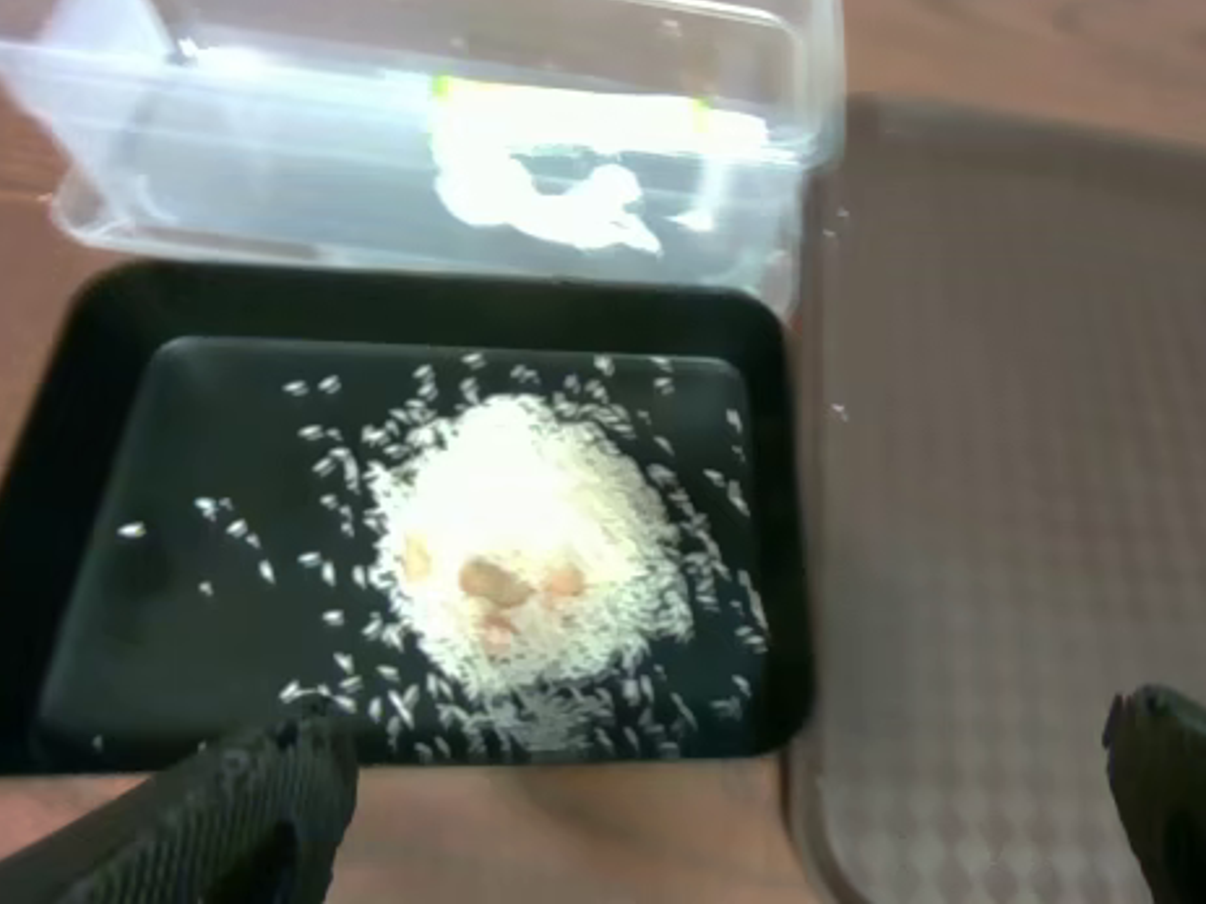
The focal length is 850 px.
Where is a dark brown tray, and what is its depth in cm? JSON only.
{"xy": [1121, 504], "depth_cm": 37.7}
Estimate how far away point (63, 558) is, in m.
0.30
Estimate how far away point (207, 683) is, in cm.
29.1
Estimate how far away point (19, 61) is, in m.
0.29
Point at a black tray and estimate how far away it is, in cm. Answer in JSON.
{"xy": [97, 668], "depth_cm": 28.8}
